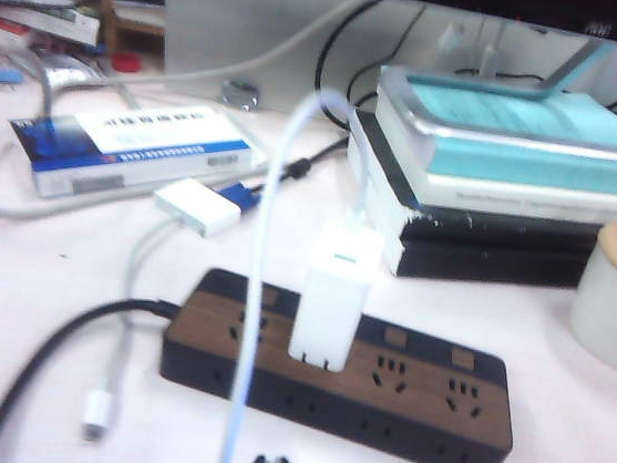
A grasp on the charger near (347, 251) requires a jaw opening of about 3.0 cm.
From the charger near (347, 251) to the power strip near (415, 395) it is 8.9 cm.
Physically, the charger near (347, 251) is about 7.9 cm in length.
